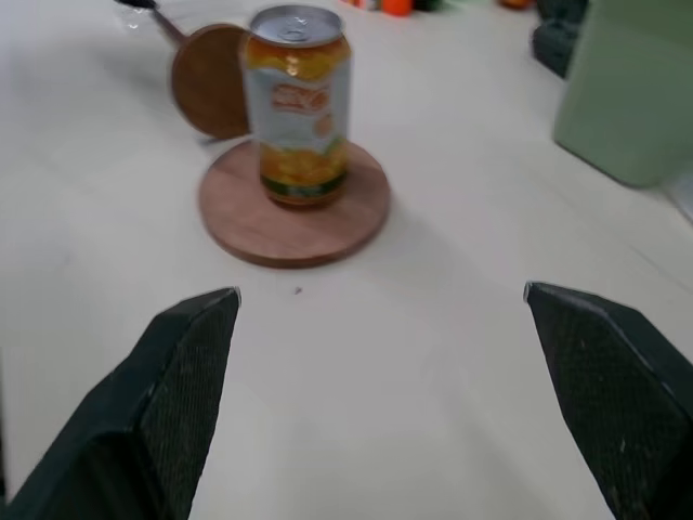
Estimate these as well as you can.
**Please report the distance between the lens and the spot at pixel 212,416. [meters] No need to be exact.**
Estimated at 0.08 meters.

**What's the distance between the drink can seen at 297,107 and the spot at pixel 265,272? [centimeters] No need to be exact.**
They're about 11 centimeters apart.

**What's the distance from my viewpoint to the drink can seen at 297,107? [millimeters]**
It's about 246 millimeters away.

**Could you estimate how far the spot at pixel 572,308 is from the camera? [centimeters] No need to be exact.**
Close to 8 centimeters.

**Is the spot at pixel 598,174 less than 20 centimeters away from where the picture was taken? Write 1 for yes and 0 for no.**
0

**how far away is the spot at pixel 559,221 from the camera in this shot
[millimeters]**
That's 335 millimeters.

